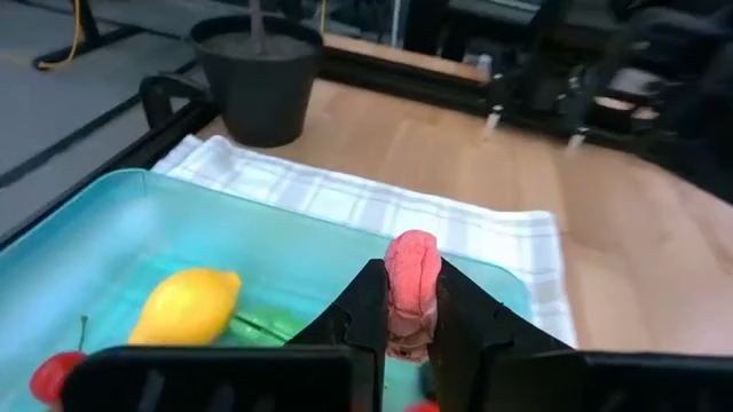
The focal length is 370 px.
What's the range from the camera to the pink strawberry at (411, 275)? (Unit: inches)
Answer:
3.9 inches
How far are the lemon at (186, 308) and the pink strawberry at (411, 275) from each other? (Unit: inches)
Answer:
6.0 inches
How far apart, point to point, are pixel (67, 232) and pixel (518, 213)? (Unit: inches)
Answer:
13.1 inches
